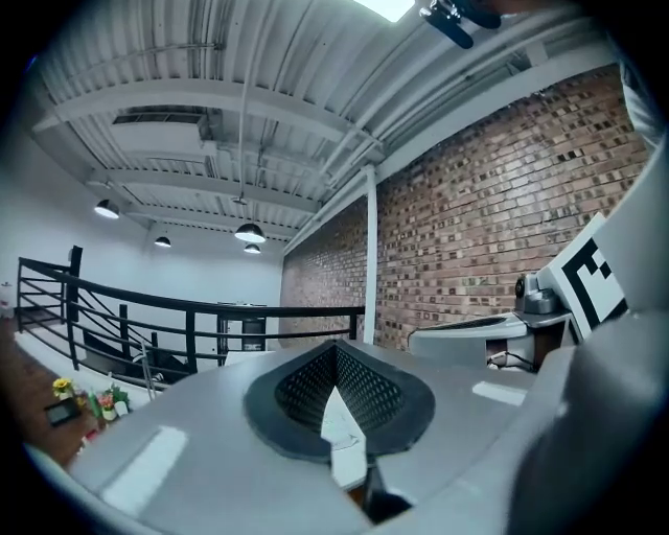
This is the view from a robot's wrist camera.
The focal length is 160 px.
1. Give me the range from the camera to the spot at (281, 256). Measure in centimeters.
Around 586.8 cm.
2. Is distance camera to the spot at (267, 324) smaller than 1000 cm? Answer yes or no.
Yes
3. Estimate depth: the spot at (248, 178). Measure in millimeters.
It's about 2526 mm away.
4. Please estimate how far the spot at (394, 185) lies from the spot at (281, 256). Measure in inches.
They're about 202.2 in apart.
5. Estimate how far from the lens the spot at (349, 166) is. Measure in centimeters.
174.1 cm, roughly.
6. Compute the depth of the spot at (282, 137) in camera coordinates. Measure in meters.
It's 1.710 m away.
